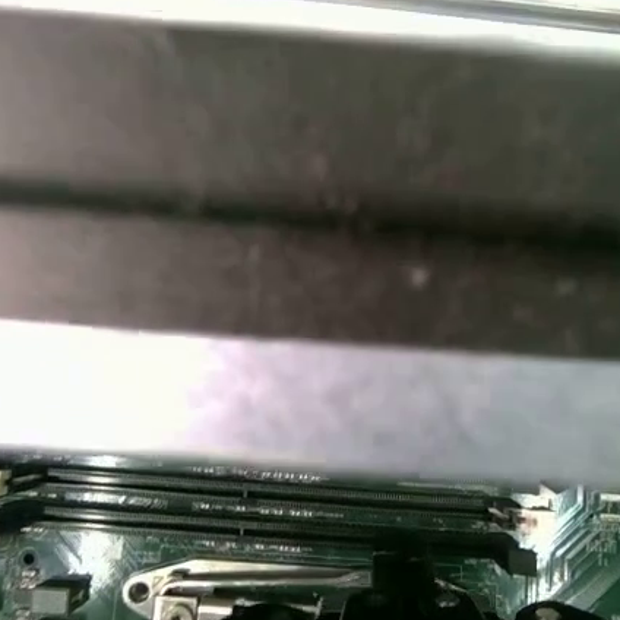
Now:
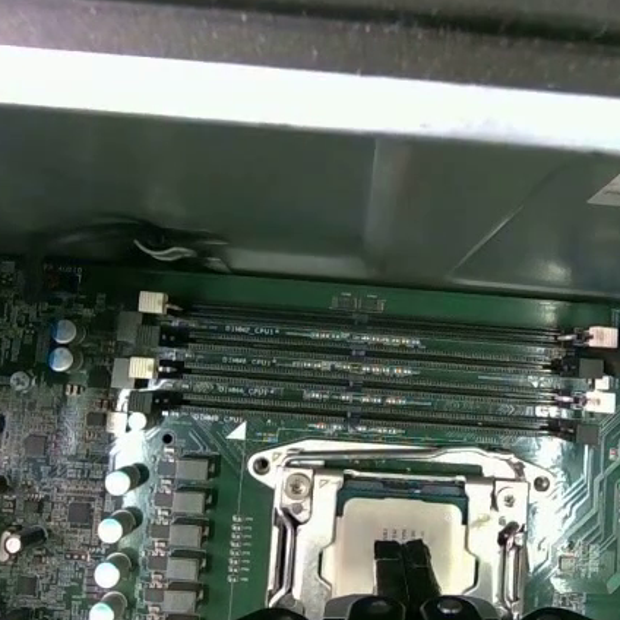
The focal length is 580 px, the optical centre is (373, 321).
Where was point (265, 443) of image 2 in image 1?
[145, 564]
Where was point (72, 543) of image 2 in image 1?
out of view
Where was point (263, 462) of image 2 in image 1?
[142, 587]
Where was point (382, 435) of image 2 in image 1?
[283, 553]
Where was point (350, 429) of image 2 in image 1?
[245, 546]
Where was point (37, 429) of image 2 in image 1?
out of view
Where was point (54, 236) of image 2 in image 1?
out of view
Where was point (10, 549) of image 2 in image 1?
out of view
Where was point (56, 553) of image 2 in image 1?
out of view
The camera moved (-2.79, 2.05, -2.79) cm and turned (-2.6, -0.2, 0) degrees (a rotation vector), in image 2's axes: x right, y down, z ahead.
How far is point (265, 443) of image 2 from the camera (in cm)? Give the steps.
Same point in image 1: (145, 564)
Lens distortion: small
Corrected for the turn = (145, 564) rotated by (2.6, 0.2, 0) degrees = (151, 533)
Parallax in x = 151 - 265 = -114 px
Pixels from centre = 151 - 373 = -222 px
Depth = (focal length × move right - pixels from centre × move ahead) / parallax = (580 × (-2.79) - (-222) × (-2.79)) / (-114) = (-1618.2 - 619.38) / (-114) = -2237.58 / (-114) = 19.6 cm
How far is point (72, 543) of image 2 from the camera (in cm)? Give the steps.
Same point in image 1: out of view, so can't triangulate
Depth ≈ 18.8 cm
